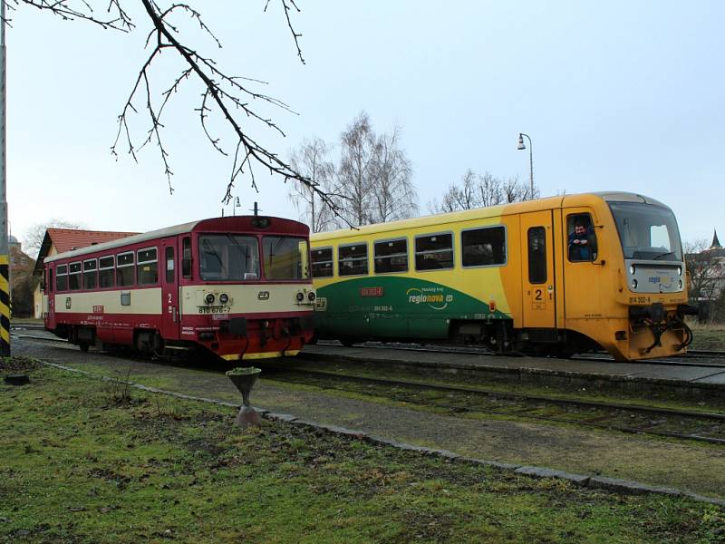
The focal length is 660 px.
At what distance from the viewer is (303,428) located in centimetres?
738

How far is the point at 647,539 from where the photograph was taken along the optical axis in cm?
395

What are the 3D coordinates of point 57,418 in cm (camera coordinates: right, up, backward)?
(-377, -181, -823)

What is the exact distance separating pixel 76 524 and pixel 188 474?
4.24ft

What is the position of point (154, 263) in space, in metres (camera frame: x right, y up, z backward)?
(-4.51, 0.19, -14.41)

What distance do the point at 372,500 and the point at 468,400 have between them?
565cm

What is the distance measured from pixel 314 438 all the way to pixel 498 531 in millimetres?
3064

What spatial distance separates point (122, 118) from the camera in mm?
4223

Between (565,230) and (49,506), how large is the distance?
33.3ft

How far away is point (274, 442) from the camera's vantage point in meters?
6.75

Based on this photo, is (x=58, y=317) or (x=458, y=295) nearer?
(x=458, y=295)

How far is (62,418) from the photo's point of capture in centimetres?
822

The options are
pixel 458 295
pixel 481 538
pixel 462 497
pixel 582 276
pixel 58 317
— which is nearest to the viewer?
pixel 481 538

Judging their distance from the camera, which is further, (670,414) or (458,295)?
(458,295)

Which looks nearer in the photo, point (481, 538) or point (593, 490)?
point (481, 538)

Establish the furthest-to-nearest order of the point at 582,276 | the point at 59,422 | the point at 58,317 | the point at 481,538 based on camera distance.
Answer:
the point at 58,317 → the point at 582,276 → the point at 59,422 → the point at 481,538

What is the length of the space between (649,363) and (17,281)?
2289 inches

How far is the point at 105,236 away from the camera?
49594 millimetres

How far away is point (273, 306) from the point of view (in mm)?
13609

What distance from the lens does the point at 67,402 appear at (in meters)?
9.33

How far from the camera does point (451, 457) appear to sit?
5.93m

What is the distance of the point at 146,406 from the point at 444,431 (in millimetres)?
4006

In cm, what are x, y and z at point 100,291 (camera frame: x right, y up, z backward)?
(-688, -51, -1742)
